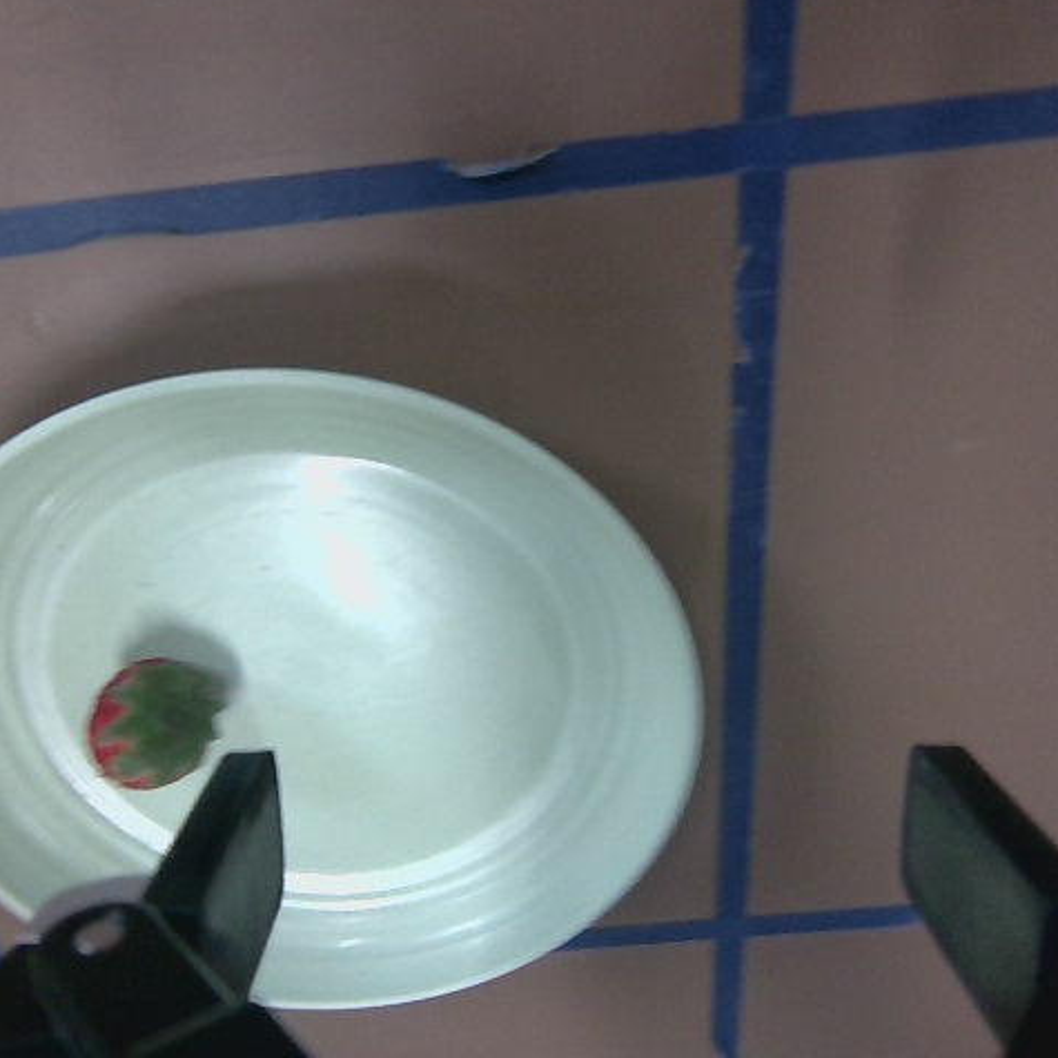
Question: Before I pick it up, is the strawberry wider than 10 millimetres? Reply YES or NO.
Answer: YES

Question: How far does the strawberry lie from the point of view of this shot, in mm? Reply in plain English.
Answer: Close to 248 millimetres.

